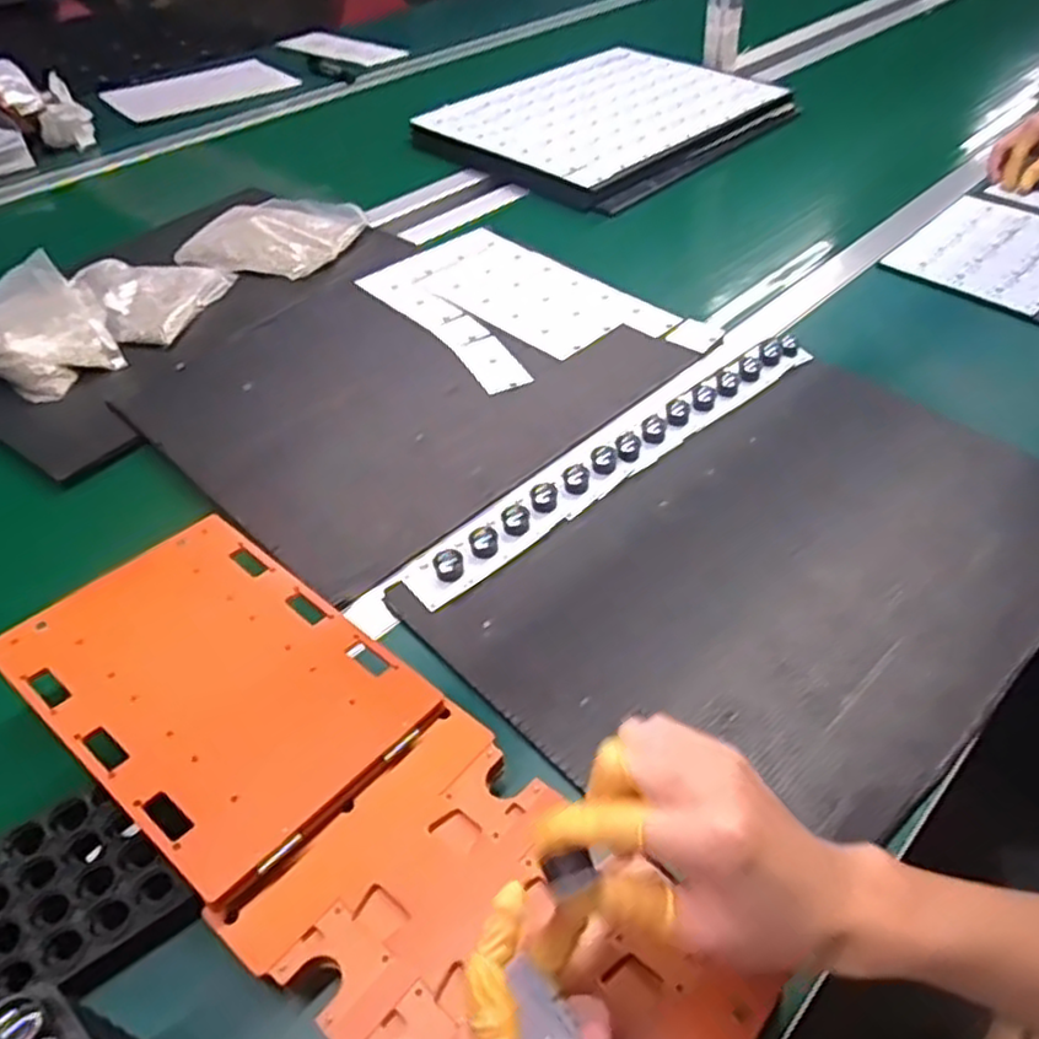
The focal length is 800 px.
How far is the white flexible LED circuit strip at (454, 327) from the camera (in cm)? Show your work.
Edge pixels: (382, 270), (520, 386)
Actual size ≈ 19.0 cm
Size in the image = √((520 - 382)² + (386 - 270)²) = 180 px
Depth = focal length × actual size / size in the image = 800 × 19.0 / 180 = 84.4 cm
